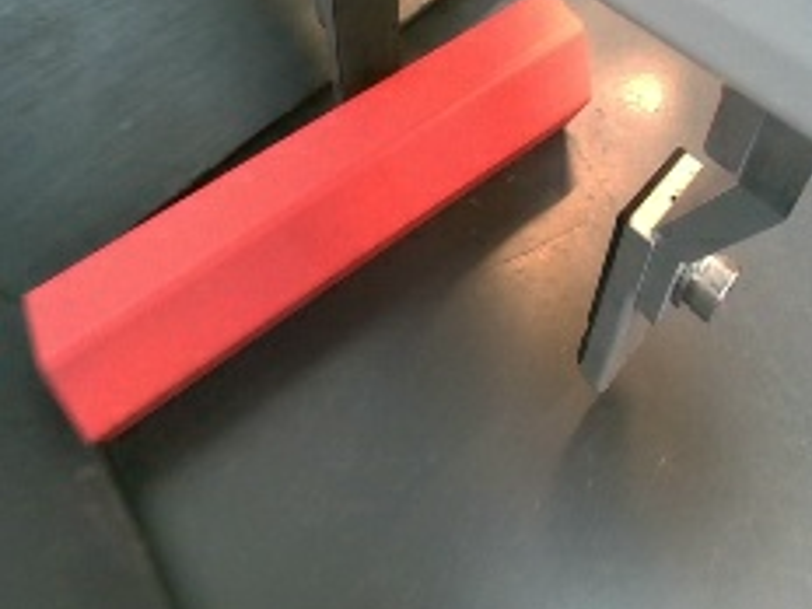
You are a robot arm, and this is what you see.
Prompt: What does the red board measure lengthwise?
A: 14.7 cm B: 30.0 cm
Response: A

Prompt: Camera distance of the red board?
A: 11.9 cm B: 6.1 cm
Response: A

